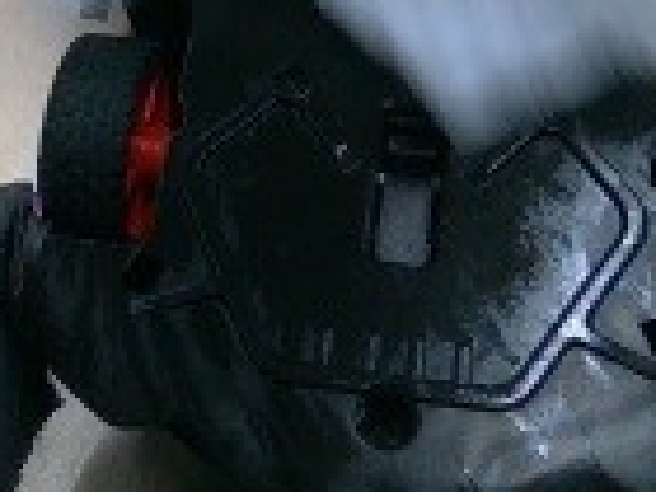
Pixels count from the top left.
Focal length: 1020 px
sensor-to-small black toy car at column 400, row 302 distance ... 7.8 cm
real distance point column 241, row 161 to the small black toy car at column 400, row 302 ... 1.7 cm
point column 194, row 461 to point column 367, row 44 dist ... 5.2 cm
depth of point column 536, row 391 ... 7.7 cm
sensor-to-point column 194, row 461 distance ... 11.1 cm
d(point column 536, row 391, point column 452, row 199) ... 1.6 cm
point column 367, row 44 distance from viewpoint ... 8.2 cm
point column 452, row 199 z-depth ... 8.0 cm
